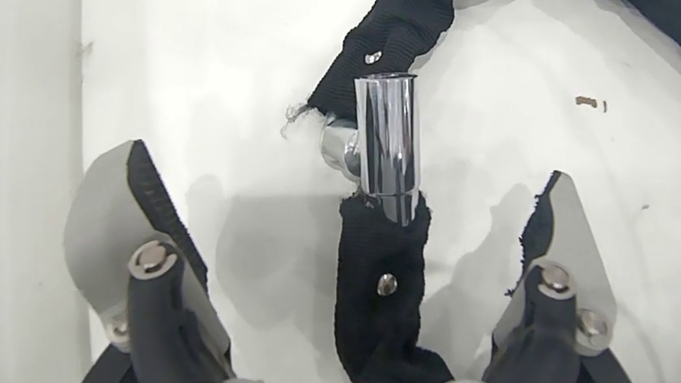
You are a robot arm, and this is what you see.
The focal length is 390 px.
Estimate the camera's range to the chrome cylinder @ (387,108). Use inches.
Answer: The estimated depth of the chrome cylinder @ (387,108) from the camera is 4.3 in.
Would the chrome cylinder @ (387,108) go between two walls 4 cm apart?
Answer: Yes
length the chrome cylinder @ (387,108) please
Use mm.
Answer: Measured end to end, the chrome cylinder @ (387,108) is approximately 42 mm.
